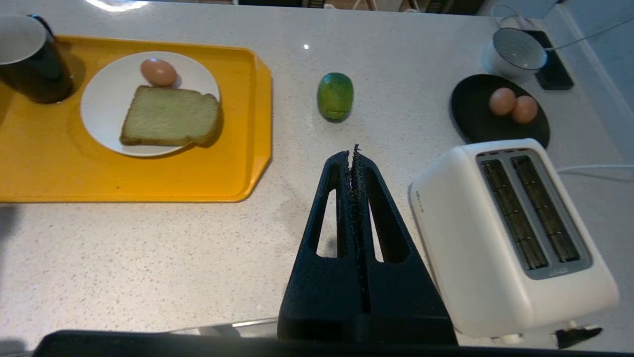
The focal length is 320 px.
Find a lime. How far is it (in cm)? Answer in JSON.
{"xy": [335, 95], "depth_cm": 51.2}
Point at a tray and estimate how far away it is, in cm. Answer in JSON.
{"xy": [149, 179], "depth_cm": 46.4}
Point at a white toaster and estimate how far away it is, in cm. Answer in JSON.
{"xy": [509, 233], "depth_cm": 34.0}
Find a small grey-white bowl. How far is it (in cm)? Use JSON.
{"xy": [517, 49], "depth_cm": 66.0}
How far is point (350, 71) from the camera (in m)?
0.615
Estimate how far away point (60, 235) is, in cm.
41.5
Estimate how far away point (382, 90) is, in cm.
60.9
